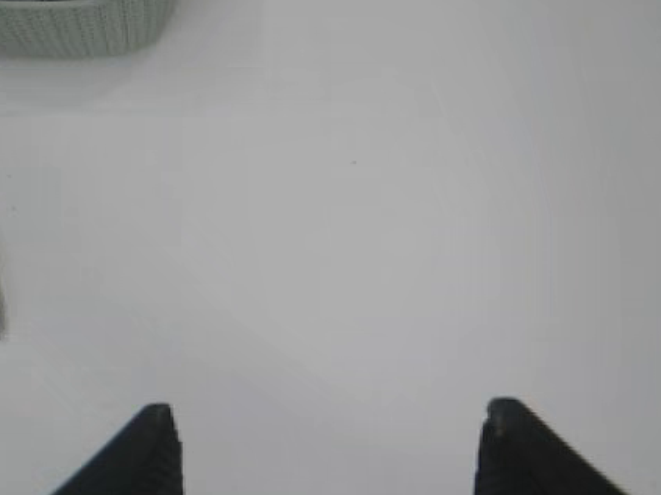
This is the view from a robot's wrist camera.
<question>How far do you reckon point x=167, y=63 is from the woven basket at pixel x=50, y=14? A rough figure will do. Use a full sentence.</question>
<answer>Measured point to point, point x=167, y=63 and the woven basket at pixel x=50, y=14 are 86 mm apart.</answer>
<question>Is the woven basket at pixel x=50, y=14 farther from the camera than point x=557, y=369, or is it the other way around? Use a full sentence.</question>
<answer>When the woven basket at pixel x=50, y=14 and point x=557, y=369 are compared by camera distance, the farther is point x=557, y=369.</answer>
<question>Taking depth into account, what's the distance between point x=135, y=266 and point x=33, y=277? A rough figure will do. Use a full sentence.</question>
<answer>The direct distance between point x=135, y=266 and point x=33, y=277 works out to 51 mm.</answer>
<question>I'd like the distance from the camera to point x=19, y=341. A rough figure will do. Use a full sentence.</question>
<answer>The z-distance from the camera to point x=19, y=341 is 391 mm.</answer>
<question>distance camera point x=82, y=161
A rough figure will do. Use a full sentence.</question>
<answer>Seen from the camera, point x=82, y=161 lies at a depth of 418 mm.</answer>
